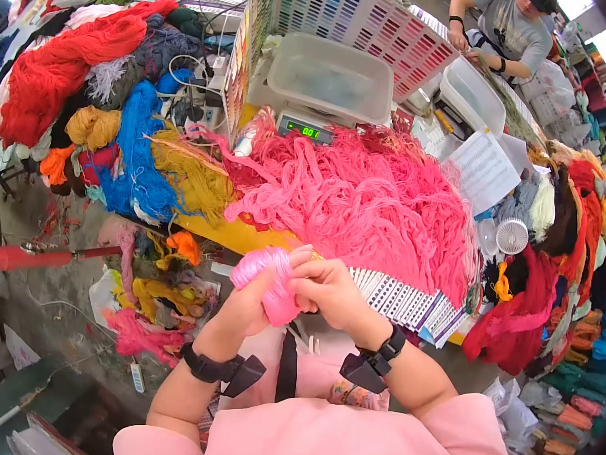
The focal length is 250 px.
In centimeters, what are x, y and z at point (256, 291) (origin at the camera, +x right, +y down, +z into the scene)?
(-4.8, 6.8, 25.8)

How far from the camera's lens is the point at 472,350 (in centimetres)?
67.3

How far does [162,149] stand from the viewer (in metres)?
0.476

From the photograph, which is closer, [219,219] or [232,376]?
[232,376]

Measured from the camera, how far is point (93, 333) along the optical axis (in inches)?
36.45

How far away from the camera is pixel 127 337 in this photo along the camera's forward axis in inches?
37.28

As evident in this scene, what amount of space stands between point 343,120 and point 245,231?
35.4 centimetres

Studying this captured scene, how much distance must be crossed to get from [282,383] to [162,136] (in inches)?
21.49

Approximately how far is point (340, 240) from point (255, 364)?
356 mm

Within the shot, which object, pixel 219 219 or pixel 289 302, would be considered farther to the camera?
pixel 219 219

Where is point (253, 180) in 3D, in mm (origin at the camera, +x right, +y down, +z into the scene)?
(-115, -108, 575)

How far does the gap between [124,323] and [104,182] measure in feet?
2.798

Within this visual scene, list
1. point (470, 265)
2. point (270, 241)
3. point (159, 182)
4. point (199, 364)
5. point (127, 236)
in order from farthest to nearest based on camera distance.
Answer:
1. point (127, 236)
2. point (470, 265)
3. point (270, 241)
4. point (159, 182)
5. point (199, 364)

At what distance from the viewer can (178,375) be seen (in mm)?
254

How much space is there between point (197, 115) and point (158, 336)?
1.038m

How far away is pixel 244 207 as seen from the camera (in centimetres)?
57.2

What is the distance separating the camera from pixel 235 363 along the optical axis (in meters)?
0.281

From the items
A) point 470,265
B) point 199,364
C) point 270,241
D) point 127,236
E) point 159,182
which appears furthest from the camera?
point 127,236

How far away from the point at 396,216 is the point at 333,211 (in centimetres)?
15.9

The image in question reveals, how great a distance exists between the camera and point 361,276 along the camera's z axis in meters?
0.632

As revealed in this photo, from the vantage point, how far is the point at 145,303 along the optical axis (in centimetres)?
95.4

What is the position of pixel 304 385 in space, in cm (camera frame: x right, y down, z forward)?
(0.9, 24.5, 34.0)

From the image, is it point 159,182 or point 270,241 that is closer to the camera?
point 159,182
